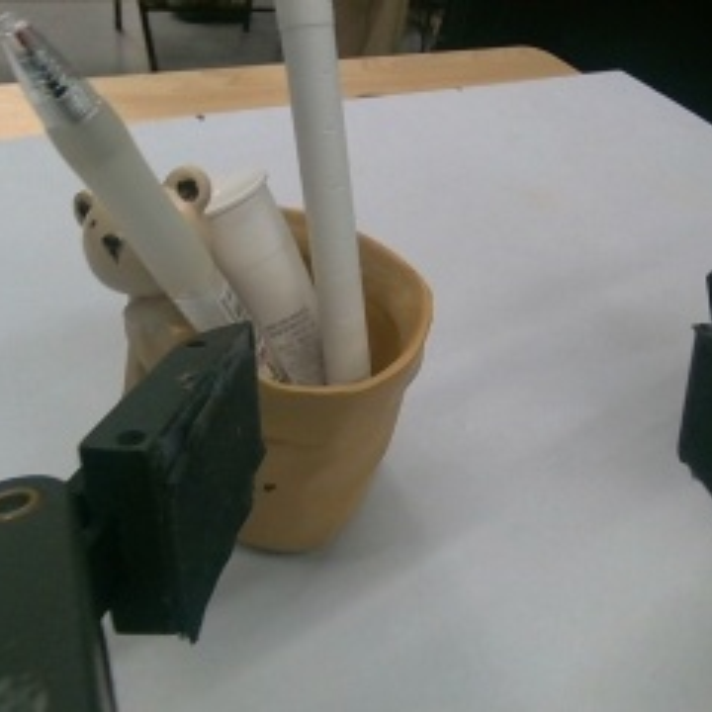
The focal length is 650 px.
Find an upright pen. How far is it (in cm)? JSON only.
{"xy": [324, 179], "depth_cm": 15.6}
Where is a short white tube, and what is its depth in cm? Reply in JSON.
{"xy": [265, 283], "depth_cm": 17.0}
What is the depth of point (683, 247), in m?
0.38
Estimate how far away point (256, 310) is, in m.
0.17
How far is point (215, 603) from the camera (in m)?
0.18
